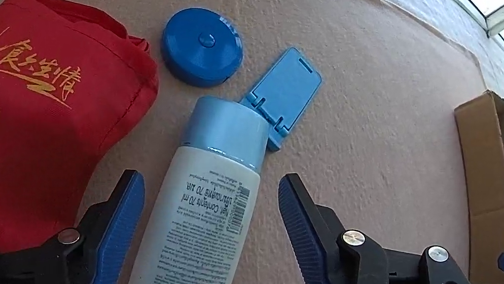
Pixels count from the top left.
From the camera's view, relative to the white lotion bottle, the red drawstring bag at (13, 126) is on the left.
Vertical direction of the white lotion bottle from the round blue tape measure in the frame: down
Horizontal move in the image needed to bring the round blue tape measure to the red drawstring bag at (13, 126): left.
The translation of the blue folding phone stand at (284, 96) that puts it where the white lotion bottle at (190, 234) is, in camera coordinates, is 5.7 centimeters to the left, 5.8 centimeters down and 7.7 centimeters back.
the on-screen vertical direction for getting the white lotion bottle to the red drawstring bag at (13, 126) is up
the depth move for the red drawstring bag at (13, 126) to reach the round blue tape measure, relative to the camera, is farther
